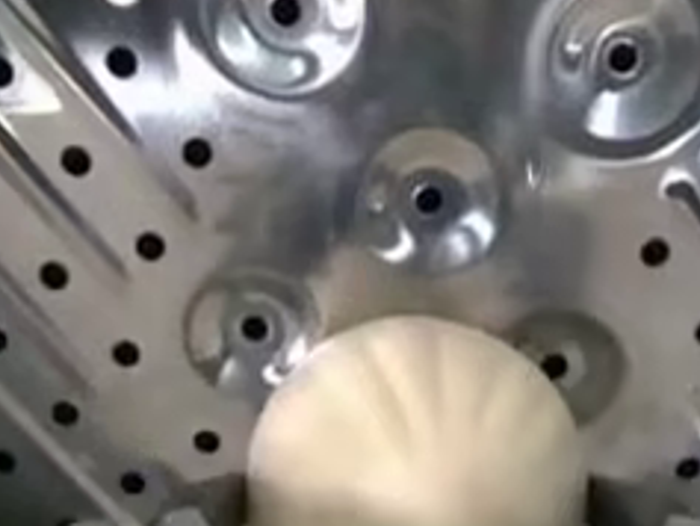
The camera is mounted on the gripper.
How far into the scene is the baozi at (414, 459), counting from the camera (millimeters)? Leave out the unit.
225
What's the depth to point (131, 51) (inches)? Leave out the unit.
8.3
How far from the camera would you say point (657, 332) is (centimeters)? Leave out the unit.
22.7
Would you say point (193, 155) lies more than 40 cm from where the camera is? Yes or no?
no
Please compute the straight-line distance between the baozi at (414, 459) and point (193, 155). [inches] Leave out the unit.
3.4
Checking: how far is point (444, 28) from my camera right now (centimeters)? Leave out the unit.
20.7
